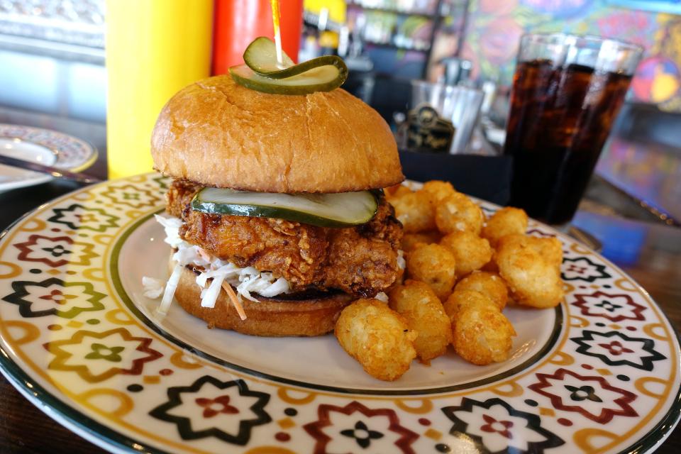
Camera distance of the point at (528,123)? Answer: 0.468 m
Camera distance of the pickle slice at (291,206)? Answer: 0.286 m
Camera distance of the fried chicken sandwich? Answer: 0.282 m
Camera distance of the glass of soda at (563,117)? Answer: 0.448 m
